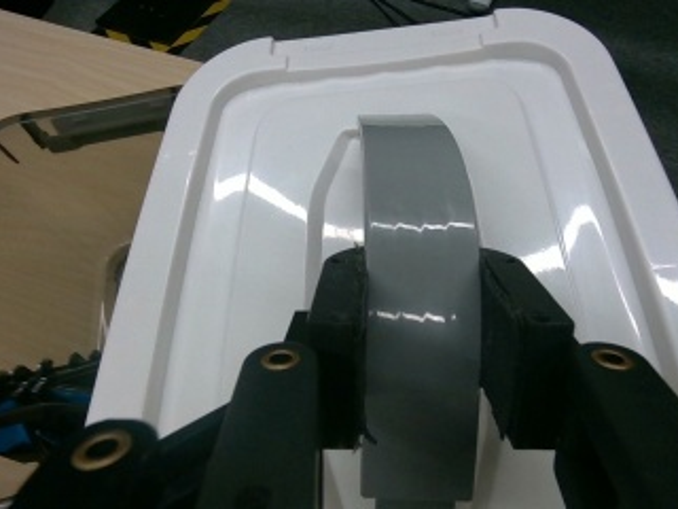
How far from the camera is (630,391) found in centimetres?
5.8

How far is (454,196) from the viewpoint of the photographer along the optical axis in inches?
3.87

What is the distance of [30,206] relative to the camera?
0.340 m

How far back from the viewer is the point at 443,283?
8.9cm

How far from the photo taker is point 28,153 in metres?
0.319

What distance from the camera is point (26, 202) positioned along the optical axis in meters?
0.336

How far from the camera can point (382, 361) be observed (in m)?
0.086

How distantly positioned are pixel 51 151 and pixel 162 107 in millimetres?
79

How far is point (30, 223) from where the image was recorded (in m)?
0.346

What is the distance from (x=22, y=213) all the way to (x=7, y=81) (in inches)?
11.09

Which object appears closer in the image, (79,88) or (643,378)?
(643,378)

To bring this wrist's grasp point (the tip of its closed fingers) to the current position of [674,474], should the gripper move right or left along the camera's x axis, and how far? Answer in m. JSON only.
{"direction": "right", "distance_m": 0.017}

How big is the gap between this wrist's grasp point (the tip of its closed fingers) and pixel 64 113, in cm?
29.2

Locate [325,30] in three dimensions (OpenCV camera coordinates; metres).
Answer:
(-0.042, -0.717, 1.479)

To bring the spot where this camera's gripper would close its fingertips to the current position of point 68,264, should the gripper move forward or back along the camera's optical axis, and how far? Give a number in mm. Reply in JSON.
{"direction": "forward", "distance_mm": 274}

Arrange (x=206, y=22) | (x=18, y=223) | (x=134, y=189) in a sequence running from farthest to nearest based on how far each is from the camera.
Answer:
1. (x=206, y=22)
2. (x=134, y=189)
3. (x=18, y=223)

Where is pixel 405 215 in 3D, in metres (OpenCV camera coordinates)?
(0.014, -0.008, 0.095)

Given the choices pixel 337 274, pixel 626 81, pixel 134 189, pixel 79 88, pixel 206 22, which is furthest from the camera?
pixel 206 22

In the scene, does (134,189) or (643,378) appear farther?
(134,189)

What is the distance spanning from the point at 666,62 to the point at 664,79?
0.259 ft

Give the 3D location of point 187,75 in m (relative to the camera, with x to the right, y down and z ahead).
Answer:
(-0.161, -0.193, 0.508)

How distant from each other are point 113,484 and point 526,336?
0.189 ft

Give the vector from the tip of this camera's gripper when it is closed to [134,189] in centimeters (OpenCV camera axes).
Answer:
(-17.7, -5.7, 26.1)

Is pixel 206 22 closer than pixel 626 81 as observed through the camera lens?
No

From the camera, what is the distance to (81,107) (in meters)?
0.311

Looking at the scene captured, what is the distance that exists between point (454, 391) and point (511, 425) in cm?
1.3

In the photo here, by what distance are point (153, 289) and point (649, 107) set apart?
1473 mm
